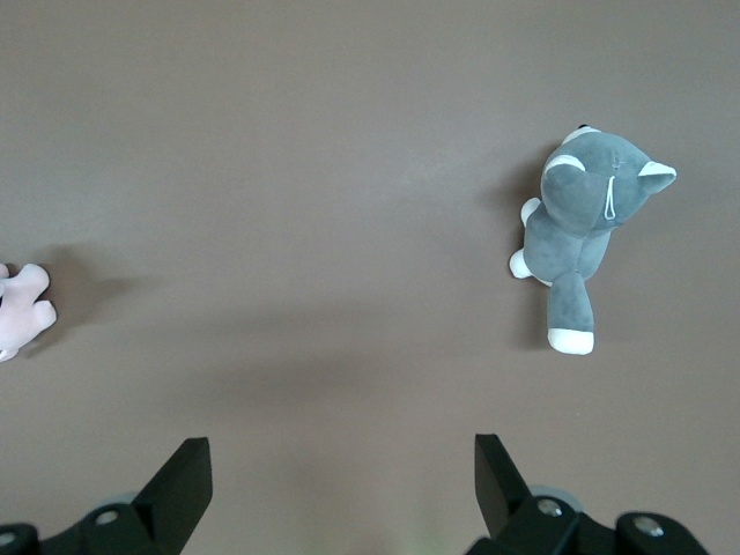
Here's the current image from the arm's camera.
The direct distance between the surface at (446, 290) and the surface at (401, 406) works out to 0.185 metres.
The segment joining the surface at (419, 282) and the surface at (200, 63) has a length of 0.429 metres.
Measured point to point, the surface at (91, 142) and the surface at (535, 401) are 0.740 metres apart.
